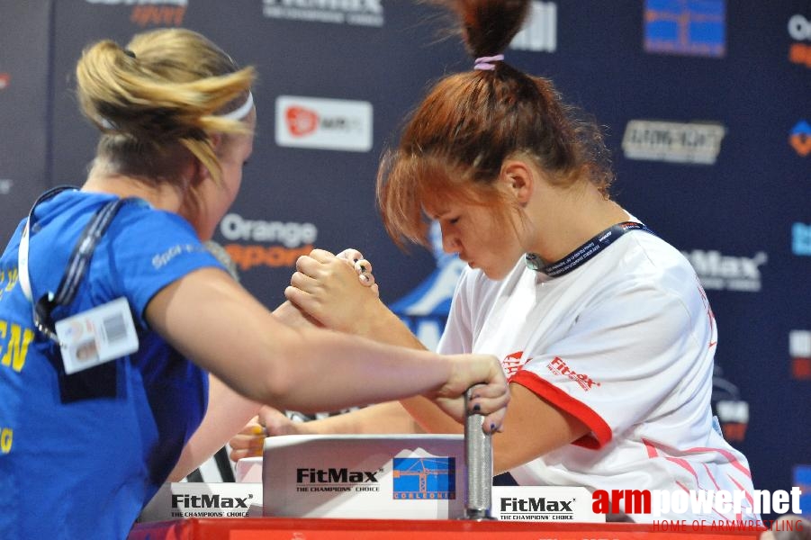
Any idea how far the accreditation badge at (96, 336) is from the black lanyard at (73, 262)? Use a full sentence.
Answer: Between the accreditation badge at (96, 336) and the black lanyard at (73, 262), the distance is 0.3 feet.
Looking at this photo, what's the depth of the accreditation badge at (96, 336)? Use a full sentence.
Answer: The accreditation badge at (96, 336) lies at roughly 5.3 feet from the camera.
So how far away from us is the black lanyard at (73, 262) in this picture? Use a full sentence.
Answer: Looking through the camera, the black lanyard at (73, 262) is about 5.4 feet away.
